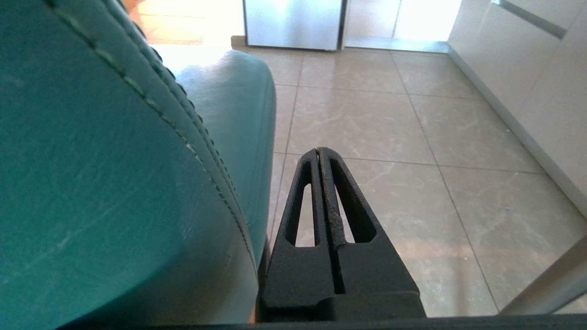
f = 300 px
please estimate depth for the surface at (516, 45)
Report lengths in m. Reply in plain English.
The distance from the camera to the surface at (516, 45) is 1.311 m.

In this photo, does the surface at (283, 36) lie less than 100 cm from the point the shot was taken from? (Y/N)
N.

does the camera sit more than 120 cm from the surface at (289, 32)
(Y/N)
Y.

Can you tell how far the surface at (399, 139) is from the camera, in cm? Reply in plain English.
The z-distance from the camera to the surface at (399, 139) is 130.3 cm.

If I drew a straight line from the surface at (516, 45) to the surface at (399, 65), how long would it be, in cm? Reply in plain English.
Straight-line distance, the surface at (516, 45) to the surface at (399, 65): 67.7 cm.

